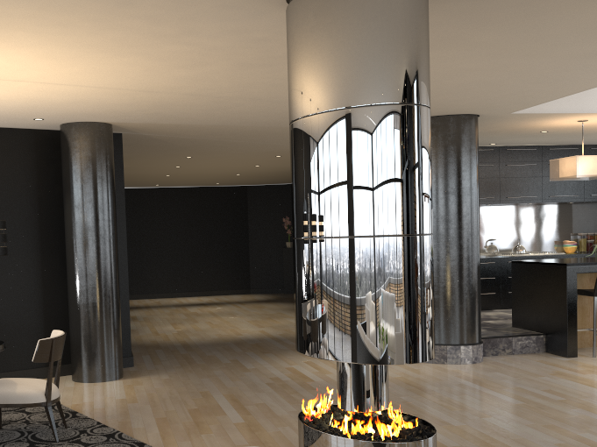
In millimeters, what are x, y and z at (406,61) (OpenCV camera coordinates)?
(480, -723, 3588)

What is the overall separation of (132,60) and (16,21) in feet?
3.83

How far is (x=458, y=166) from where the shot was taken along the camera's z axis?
28.4ft

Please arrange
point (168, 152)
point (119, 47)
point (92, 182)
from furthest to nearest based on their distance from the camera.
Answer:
point (168, 152), point (92, 182), point (119, 47)

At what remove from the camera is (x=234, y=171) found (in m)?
15.0

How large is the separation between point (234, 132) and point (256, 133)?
0.31m

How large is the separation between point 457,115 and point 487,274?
4118mm

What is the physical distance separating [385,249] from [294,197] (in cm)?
64

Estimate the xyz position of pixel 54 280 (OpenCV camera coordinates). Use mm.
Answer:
(-2698, 622, 8391)

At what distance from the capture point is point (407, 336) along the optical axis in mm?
3563

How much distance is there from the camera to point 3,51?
4.93 m

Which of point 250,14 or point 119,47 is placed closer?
point 250,14

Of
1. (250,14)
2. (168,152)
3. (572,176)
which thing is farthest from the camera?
(168,152)

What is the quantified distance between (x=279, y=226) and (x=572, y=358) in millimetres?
11330

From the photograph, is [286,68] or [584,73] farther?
[584,73]

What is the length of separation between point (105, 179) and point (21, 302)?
5.37 feet

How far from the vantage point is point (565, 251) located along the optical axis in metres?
13.1

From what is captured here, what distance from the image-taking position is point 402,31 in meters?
3.58

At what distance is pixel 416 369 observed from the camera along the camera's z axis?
836cm

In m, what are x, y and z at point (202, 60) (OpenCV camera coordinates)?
(-0.68, -1.13, 5.46)

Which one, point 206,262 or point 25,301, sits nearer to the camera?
point 25,301

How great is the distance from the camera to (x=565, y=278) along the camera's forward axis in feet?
29.2

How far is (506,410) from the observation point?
6386 millimetres
